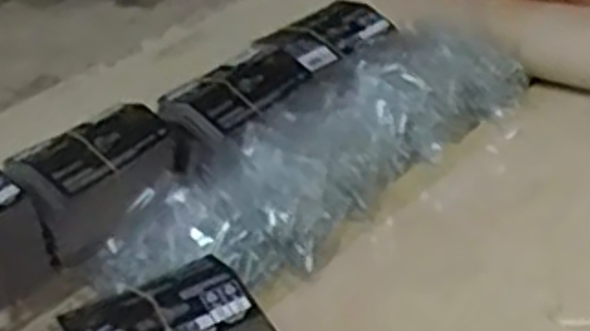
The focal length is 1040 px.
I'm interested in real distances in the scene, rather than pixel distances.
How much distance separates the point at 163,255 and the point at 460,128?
271 mm

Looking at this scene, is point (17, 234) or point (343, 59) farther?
point (343, 59)

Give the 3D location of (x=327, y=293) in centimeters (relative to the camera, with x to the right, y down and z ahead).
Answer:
(2.1, 8.4, 68.5)

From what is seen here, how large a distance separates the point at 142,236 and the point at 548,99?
13.69 inches

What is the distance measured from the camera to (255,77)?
80.8 centimetres

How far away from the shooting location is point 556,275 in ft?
2.19

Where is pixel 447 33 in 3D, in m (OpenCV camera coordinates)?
(0.124, -0.107, 0.838)

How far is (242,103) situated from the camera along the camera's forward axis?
77.8cm

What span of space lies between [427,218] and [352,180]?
0.218 ft

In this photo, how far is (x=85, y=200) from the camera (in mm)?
730

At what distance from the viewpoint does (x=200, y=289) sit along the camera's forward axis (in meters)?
0.58

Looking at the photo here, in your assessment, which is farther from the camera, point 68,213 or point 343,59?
point 343,59

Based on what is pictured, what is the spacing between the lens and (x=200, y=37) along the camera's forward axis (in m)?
1.05

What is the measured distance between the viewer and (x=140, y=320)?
0.57 m

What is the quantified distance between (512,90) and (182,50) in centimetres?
35.6

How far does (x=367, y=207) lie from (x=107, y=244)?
183mm

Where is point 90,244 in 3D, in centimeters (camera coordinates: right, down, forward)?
(-14.1, 5.5, 73.7)

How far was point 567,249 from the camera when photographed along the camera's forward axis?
684mm

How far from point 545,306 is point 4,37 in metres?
0.66

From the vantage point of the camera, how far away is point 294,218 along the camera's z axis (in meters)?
0.70
